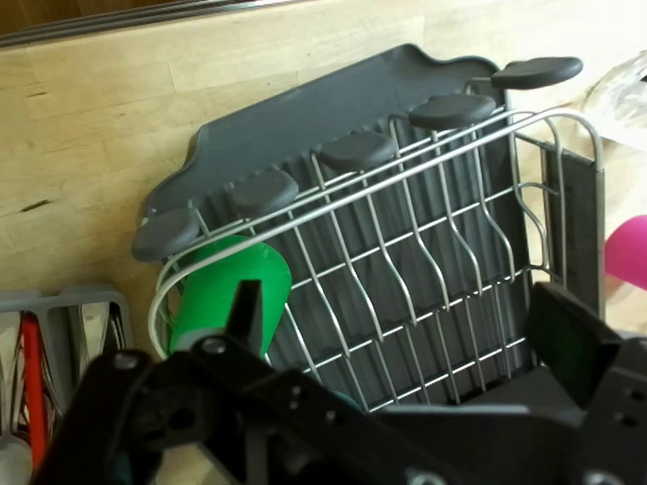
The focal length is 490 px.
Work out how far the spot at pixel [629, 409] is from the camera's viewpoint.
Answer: 9 centimetres.
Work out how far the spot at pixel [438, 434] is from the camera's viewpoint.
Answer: 9 centimetres.
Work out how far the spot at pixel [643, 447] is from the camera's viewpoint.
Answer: 8 centimetres.
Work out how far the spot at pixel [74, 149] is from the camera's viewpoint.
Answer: 35 centimetres.
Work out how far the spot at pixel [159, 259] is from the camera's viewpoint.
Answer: 26 centimetres.
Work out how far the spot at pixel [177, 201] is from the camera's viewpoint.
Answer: 36 centimetres.
